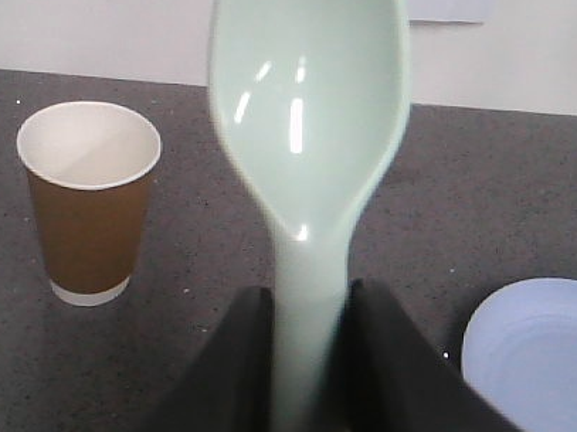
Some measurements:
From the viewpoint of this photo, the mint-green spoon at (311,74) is 130 millimeters away.
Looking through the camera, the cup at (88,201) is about 432 millimeters away.
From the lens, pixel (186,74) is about 738 millimeters away.
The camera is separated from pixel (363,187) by 123 millimeters.
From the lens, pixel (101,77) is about 726 millimeters away.
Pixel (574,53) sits 774 millimeters from the camera.
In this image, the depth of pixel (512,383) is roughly 529 millimeters.
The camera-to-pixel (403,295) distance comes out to 582 millimeters.
